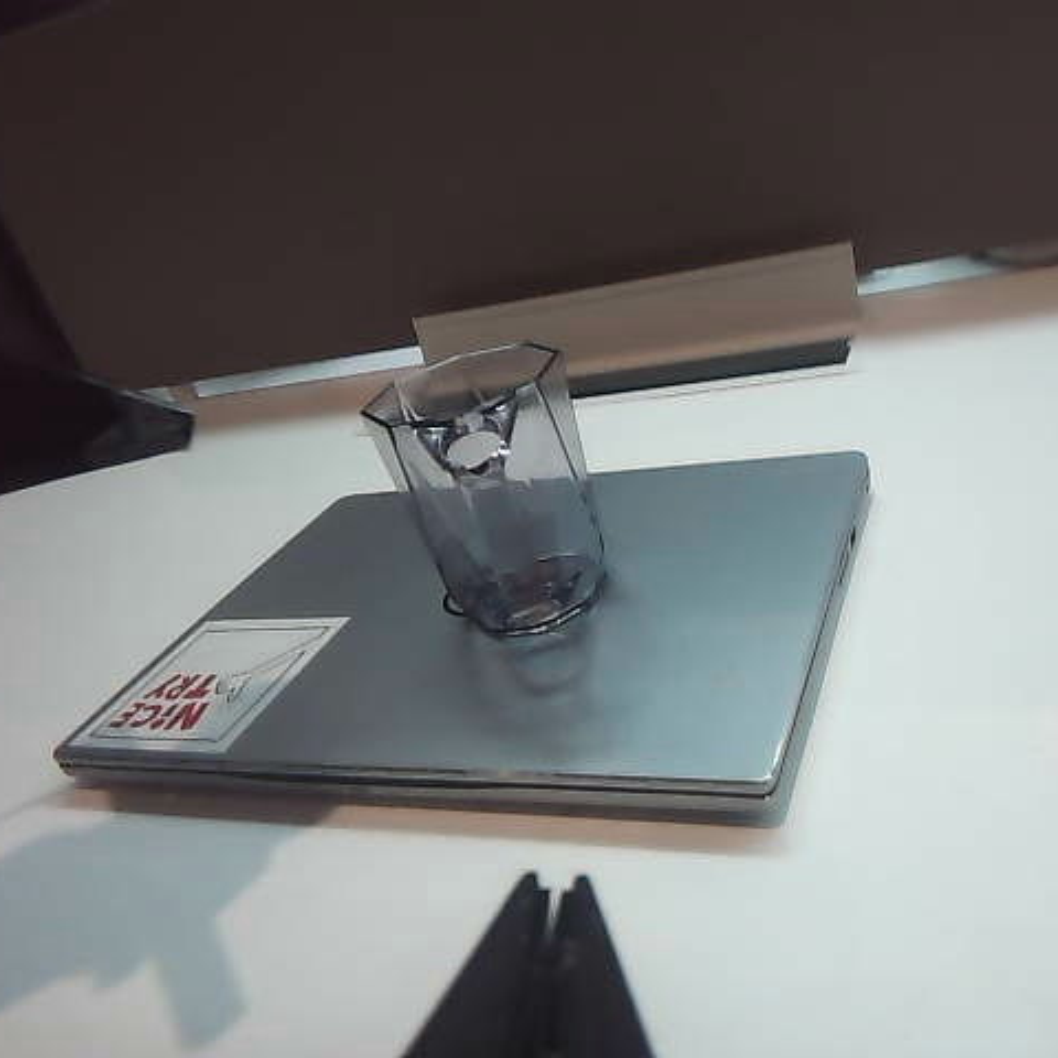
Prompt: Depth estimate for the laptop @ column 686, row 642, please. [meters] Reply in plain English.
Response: The camera sees the laptop @ column 686, row 642 at a depth of 0.385 meters.

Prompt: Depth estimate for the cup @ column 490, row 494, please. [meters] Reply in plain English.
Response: The camera sees the cup @ column 490, row 494 at a depth of 0.382 meters.

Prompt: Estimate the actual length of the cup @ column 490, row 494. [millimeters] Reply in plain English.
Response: The length of the cup @ column 490, row 494 is about 125 millimeters.

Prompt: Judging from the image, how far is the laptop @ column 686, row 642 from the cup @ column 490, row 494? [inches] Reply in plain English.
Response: In the real scene, the laptop @ column 686, row 642 and the cup @ column 490, row 494 are separated by 3.7 inches, point to point.

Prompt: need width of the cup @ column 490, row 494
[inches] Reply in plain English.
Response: The physical width of the cup @ column 490, row 494 comes out to 2.8 inches.

